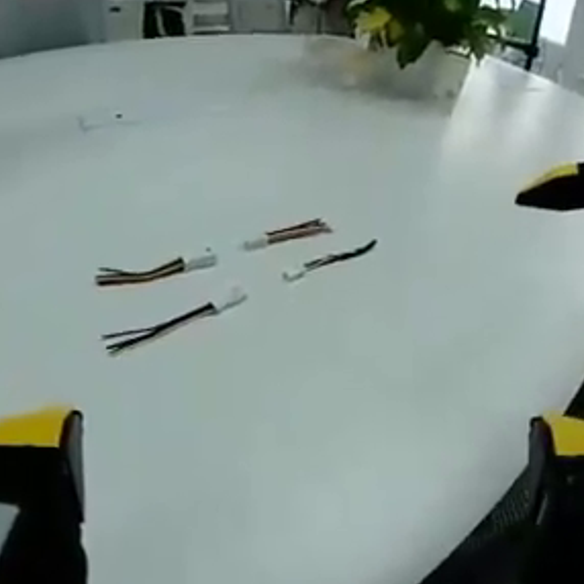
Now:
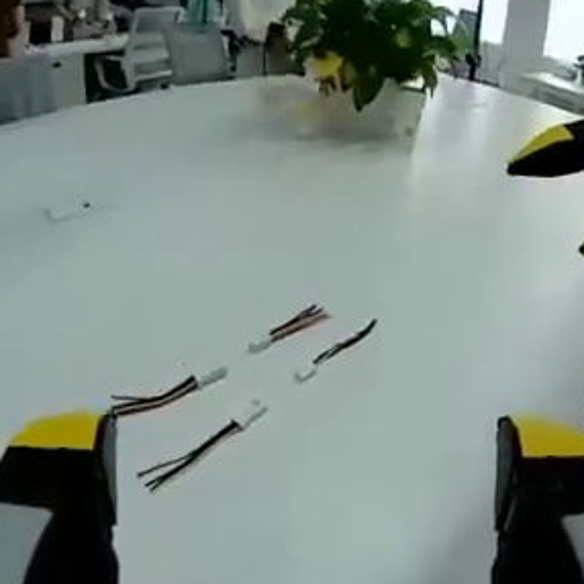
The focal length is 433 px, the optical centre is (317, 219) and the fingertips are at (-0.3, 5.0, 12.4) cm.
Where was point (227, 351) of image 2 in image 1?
[221, 243]
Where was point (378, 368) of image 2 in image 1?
[371, 285]
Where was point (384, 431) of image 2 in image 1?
[362, 341]
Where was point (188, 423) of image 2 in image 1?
[165, 301]
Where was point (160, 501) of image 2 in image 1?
[118, 363]
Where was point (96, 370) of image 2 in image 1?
[91, 246]
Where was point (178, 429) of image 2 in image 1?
[154, 304]
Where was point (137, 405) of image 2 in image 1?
[119, 277]
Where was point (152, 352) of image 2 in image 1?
[146, 237]
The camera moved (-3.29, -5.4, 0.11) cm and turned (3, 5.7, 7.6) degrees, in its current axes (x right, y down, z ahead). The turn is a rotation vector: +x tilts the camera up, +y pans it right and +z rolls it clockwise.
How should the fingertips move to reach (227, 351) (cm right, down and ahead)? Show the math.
Same point in image 1: (221, 243)
Lens distortion: too large to triangulate
Depth by eye ≈ 32.6 cm
Right of the camera ≈ -7.1 cm
Down from the camera ≈ 10.5 cm
Offset = (right, down, depth) - fingertips = (-7.1, 10.5, 32.6) - (-0.3, 5.0, 12.4) = (-6.8, 5.5, 20.2) cm
Between the fingers? no
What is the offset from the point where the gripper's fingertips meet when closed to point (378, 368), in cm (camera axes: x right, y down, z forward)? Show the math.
Same point in image 1: (371, 285)
Lens distortion: too large to triangulate
Depth by eye ≈ 32.3 cm
Right of the camera ≈ 4.8 cm
Down from the camera ≈ 11.7 cm
Offset = (right, down, depth) - fingertips = (4.8, 11.7, 32.3) - (-0.3, 5.0, 12.4) = (5.1, 6.7, 19.9) cm
Between the fingers? no
